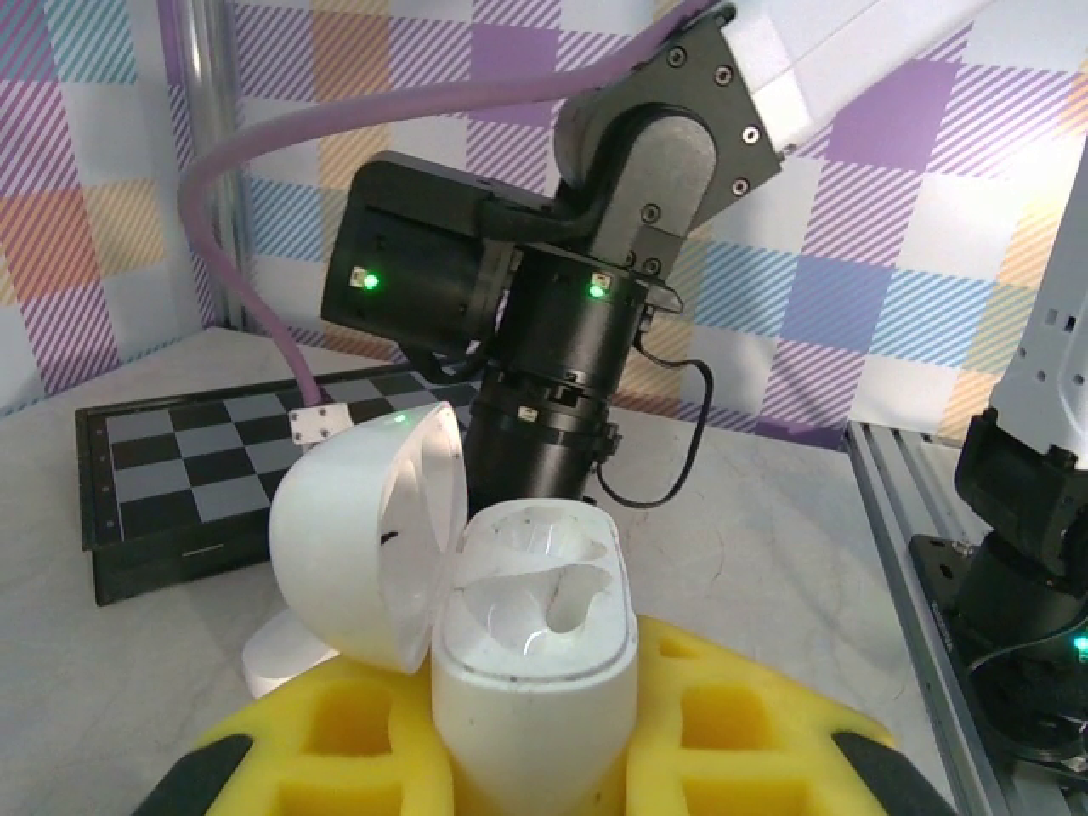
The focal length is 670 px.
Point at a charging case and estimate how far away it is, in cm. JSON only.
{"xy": [515, 595], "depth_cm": 6.9}
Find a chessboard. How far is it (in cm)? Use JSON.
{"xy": [179, 471], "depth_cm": 43.5}
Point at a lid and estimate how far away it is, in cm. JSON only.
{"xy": [368, 517], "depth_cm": 6.1}
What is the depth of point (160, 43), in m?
0.674
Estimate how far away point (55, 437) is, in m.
0.534
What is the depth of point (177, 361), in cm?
68.5
